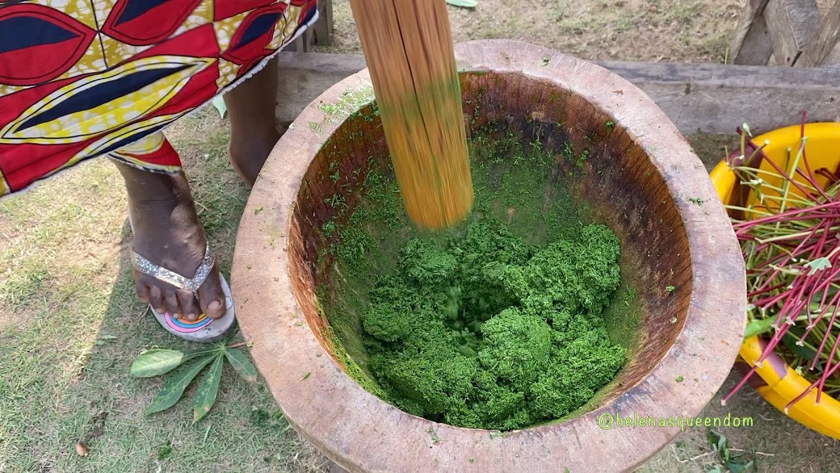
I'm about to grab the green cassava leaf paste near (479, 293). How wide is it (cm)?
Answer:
26.7
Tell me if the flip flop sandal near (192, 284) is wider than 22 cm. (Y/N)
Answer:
N.
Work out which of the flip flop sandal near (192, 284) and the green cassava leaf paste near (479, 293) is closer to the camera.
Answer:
green cassava leaf paste
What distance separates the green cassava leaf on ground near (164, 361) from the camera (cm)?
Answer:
80.9
